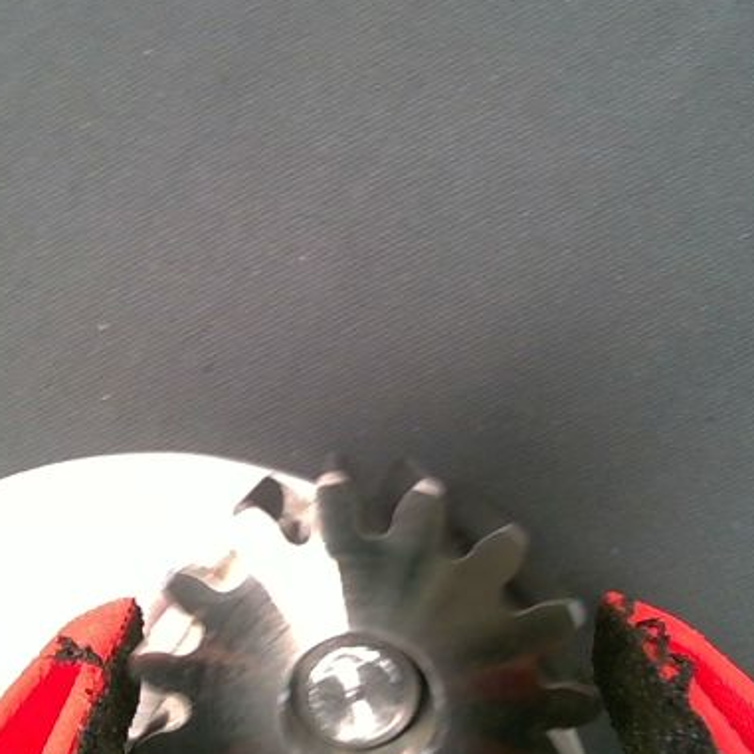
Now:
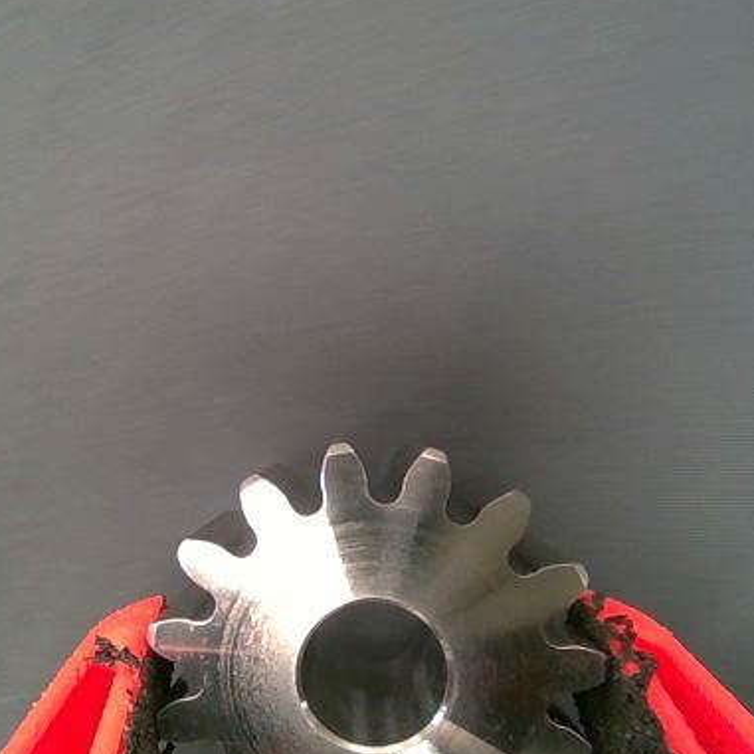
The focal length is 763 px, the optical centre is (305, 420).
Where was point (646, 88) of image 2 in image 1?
out of view
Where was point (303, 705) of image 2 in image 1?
moved
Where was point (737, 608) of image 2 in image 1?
out of view
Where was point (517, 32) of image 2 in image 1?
out of view
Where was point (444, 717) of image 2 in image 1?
moved
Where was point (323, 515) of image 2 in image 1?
moved
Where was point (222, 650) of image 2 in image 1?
moved
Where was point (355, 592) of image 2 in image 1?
moved
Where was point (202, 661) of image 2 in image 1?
moved
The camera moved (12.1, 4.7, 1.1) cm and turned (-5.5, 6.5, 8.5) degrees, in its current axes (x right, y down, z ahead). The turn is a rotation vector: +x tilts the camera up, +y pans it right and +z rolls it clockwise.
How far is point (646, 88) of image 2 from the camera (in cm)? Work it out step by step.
Match in image 1: out of view, so can't triangulate
Depth ≈ 11.7 cm
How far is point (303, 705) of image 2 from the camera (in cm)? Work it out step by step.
Match in image 1: it moved, so can't triangulate
Depth ≈ 7.9 cm
